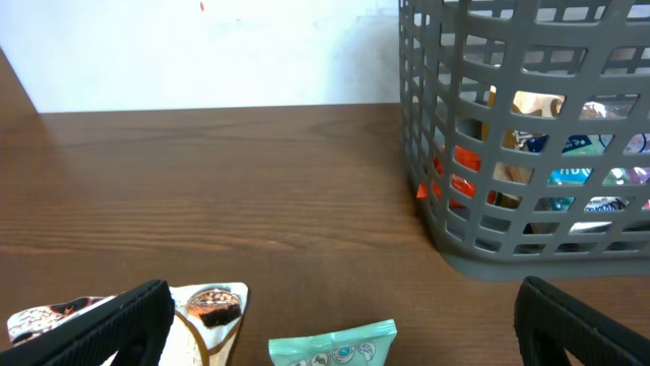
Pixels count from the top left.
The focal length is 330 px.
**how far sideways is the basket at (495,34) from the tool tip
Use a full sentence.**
For the fingers to line up with the basket at (495,34), the hand should shift 3.2 in right.

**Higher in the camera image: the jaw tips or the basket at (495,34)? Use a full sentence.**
In the camera image, the basket at (495,34) appears higher than the jaw tips.

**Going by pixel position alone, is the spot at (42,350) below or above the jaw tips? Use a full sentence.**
The spot at (42,350) appears below the jaw tips in the 2D image.

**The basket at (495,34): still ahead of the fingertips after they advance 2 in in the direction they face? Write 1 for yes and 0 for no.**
1

